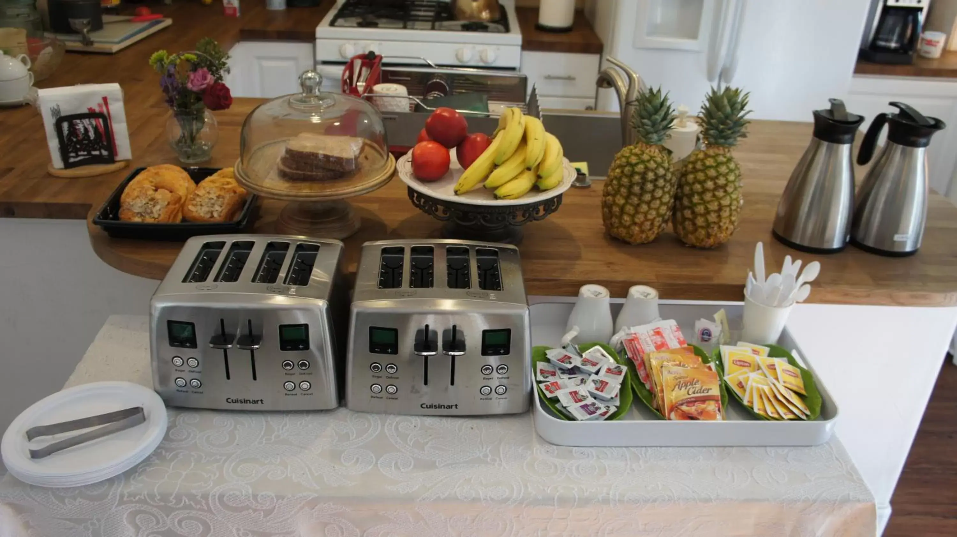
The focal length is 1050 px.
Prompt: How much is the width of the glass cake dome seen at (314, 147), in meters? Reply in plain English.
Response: About 0.27 m.

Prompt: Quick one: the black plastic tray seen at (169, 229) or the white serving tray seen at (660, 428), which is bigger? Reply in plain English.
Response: It'd be the white serving tray.

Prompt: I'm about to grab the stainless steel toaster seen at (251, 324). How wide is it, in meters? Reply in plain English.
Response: It measures about 0.28 m.

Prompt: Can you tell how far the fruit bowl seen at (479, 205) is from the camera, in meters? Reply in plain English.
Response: Looks like 1.85 m.

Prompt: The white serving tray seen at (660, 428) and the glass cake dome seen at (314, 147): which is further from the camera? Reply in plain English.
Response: The glass cake dome, it's more distant.

